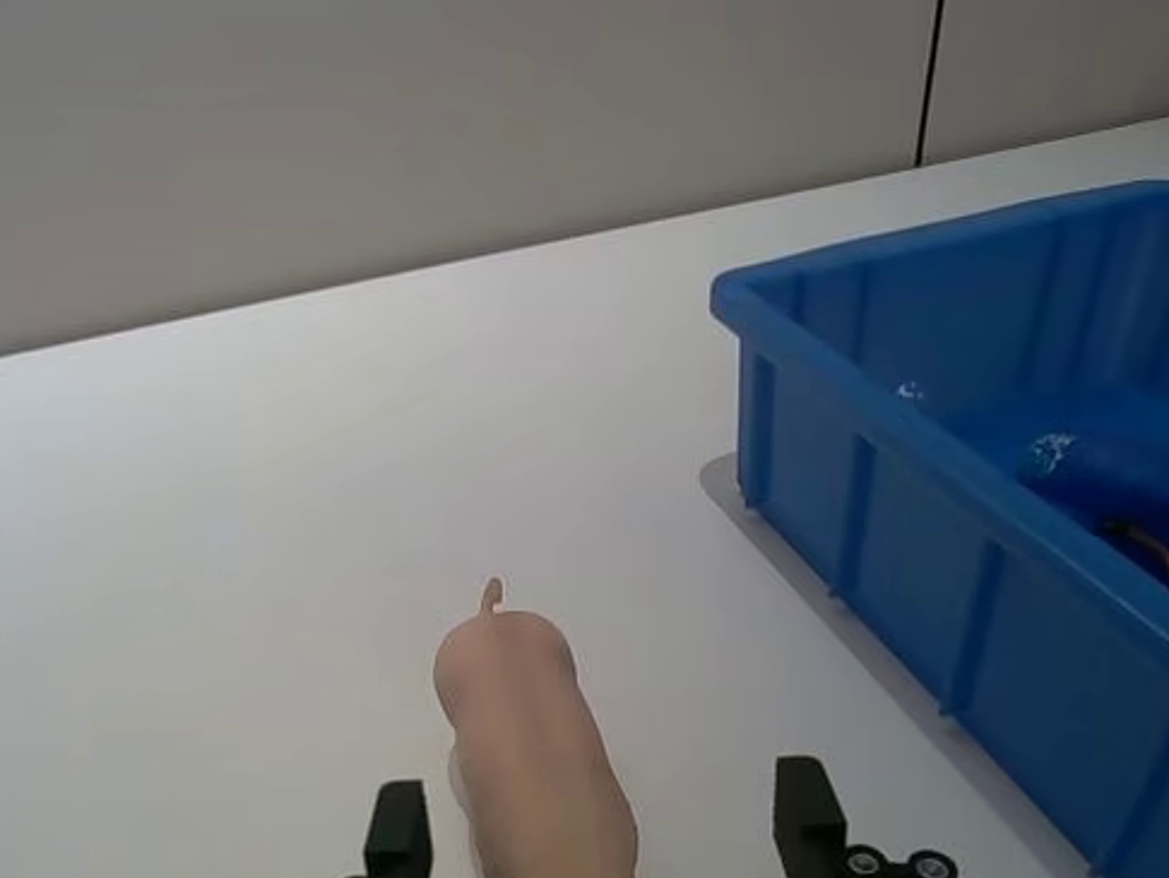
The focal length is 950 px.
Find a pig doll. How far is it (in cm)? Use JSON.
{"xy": [554, 828], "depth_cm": 15.4}
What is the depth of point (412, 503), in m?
0.31
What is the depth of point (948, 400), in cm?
31.6
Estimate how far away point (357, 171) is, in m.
0.45
